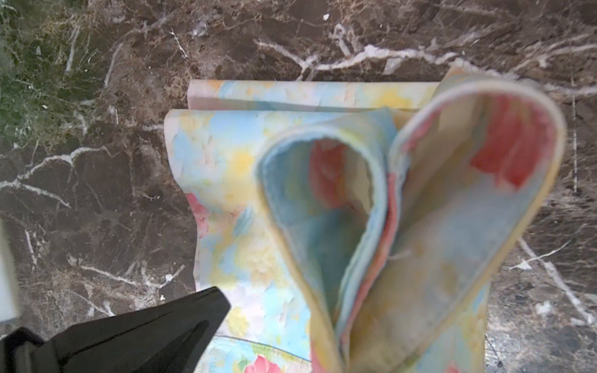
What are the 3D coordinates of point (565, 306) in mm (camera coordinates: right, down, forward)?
(157, 66, 161)

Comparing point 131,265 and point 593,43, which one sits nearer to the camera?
point 593,43

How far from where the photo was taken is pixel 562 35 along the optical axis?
15.6cm

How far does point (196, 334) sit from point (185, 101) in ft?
0.565

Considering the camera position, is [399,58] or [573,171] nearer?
[573,171]

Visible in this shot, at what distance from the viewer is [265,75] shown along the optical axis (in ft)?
0.789

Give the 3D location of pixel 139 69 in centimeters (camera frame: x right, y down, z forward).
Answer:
(-13.4, -9.3, 29.6)

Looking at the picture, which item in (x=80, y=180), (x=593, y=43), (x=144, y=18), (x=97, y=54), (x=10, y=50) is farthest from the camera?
(x=10, y=50)

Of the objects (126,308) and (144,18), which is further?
(126,308)

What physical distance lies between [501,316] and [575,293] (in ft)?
0.139

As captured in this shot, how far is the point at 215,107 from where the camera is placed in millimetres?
261

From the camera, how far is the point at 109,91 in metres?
0.316

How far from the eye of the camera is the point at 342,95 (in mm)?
210

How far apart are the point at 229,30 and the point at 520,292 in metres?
0.263

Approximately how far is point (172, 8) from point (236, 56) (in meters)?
0.071

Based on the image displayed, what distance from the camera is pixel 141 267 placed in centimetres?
32.1

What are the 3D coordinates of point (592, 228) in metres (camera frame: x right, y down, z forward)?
(0.164, 0.022, 0.153)

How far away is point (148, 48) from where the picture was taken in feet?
0.950

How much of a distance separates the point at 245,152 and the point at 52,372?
0.149m

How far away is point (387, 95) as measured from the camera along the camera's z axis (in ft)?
0.645

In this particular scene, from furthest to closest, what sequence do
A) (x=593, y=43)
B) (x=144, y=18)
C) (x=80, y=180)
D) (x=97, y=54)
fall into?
(x=80, y=180), (x=97, y=54), (x=144, y=18), (x=593, y=43)

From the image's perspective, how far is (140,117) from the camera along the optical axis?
30.2 cm

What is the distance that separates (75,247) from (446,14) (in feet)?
1.320
